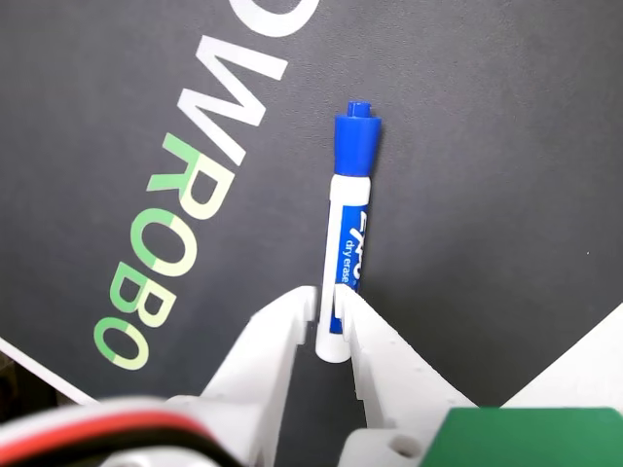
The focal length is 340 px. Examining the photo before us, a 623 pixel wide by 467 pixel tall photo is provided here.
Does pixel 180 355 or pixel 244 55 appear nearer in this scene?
pixel 244 55

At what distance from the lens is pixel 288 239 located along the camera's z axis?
16.2cm

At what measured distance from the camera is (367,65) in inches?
5.25

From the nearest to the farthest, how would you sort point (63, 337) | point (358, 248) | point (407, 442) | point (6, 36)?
1. point (407, 442)
2. point (358, 248)
3. point (6, 36)
4. point (63, 337)

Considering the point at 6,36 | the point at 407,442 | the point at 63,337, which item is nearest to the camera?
the point at 407,442

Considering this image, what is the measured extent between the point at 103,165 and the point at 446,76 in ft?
0.551

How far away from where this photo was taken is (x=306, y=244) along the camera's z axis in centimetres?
16.1

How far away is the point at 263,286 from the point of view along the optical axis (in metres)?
0.173

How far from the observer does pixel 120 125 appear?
0.168m

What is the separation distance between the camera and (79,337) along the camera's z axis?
0.217 metres

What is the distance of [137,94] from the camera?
6.34 inches

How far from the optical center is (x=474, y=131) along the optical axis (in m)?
0.131

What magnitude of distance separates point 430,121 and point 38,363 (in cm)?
29.2

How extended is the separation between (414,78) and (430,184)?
0.042 metres

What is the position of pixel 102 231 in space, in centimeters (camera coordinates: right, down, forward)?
(-11.5, -0.4, 18.8)

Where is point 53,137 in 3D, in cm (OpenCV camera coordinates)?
(-13.7, -5.4, 18.0)

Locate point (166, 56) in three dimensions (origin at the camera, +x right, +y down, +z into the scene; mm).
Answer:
(-64, -82, 153)

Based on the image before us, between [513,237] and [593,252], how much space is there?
30 mm

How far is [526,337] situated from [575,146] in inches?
3.17

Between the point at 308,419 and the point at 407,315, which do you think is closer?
the point at 407,315

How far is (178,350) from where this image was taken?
19.9 centimetres

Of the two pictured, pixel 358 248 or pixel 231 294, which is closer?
pixel 358 248

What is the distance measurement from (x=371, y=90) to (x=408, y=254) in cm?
7.0
